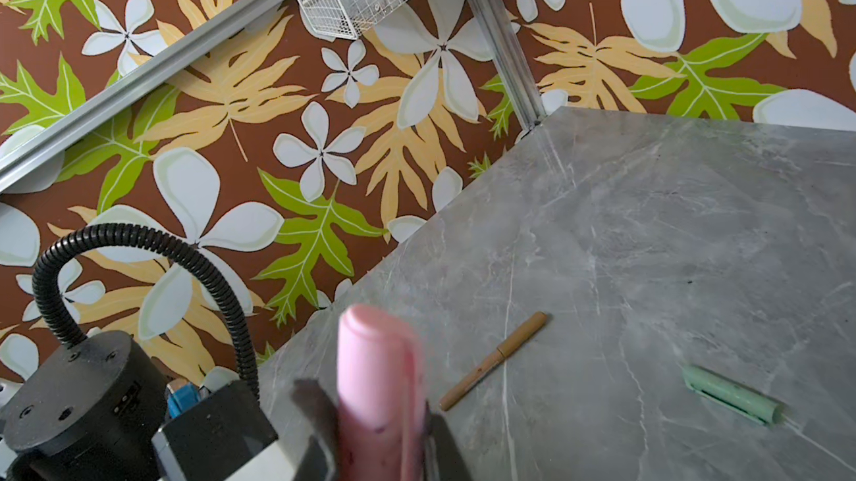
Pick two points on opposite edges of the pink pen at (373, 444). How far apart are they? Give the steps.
True span ≈ 1.6 cm
Edges: (339, 444), (421, 444)
Apparent span = 421 - 339 = 82 px
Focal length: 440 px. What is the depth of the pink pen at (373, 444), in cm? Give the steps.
Depth = focal length * true span / apparent span = 440 * 1.6 / 82 = 8.6 cm
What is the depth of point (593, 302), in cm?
44.7
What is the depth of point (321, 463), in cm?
7.7
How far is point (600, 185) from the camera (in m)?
0.574
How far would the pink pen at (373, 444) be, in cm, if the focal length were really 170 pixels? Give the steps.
Depth = focal length * true span / apparent span = 170 * 1.6 / 82 = 3.3 cm
